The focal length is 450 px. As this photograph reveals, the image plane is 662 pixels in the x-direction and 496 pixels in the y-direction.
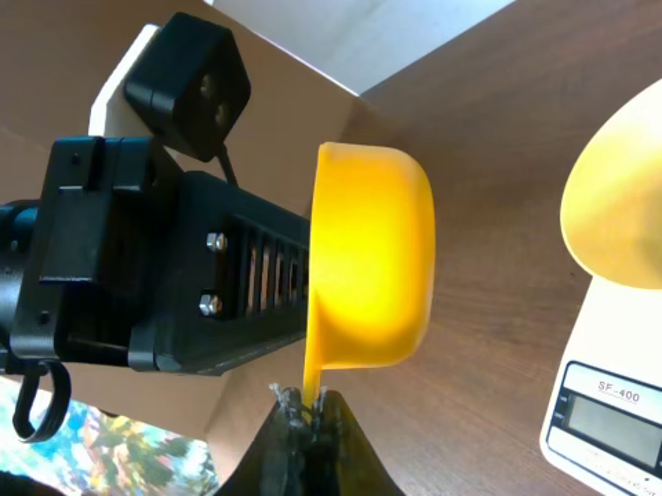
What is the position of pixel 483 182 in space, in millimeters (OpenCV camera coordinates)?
(159, -69, 474)

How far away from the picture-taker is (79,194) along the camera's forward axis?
12.3 centimetres

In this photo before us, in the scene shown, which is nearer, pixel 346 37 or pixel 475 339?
pixel 475 339

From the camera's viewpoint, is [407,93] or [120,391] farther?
[120,391]

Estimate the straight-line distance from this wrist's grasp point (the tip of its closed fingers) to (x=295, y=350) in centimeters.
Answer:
61.9

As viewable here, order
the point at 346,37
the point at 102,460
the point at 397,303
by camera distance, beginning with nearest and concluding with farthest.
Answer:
the point at 397,303 → the point at 346,37 → the point at 102,460

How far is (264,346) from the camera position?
0.14 metres

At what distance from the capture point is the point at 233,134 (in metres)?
0.94

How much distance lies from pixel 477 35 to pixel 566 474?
571 mm

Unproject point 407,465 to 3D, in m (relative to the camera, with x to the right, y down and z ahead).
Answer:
(0.066, 0.188, 0.388)

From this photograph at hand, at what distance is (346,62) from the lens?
2.979ft

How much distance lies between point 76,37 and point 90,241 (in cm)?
92.7

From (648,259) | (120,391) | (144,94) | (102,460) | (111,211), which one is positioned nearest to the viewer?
(111,211)

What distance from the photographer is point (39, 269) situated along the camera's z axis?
4.59 inches

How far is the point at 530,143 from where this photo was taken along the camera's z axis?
435 mm

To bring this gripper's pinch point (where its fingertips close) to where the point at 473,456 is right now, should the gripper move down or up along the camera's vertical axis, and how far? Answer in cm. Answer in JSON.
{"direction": "down", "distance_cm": 12.1}

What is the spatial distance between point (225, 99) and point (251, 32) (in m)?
0.86

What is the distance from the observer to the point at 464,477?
335 millimetres

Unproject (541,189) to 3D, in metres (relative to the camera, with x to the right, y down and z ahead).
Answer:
(0.184, -0.051, 0.397)

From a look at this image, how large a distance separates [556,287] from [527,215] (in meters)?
0.08

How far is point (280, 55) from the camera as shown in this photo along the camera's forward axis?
0.96m

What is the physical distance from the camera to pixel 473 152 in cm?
51.5

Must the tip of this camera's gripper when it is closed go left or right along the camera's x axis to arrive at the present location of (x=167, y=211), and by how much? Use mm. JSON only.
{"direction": "left", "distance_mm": 50}

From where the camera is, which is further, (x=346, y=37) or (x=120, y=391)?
(x=120, y=391)

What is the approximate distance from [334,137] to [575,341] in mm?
809

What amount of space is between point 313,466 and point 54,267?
90 millimetres

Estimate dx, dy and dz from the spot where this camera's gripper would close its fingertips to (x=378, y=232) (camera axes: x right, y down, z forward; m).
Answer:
(0.014, -0.038, 0.005)
